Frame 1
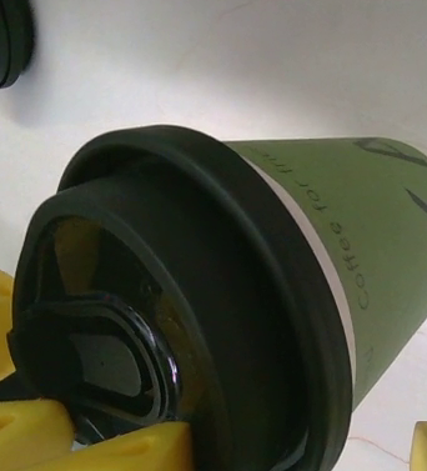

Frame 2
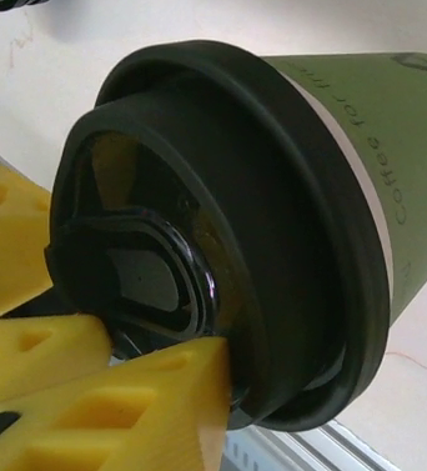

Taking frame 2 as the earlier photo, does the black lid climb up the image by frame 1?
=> No.
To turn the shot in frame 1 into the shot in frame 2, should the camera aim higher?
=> No.
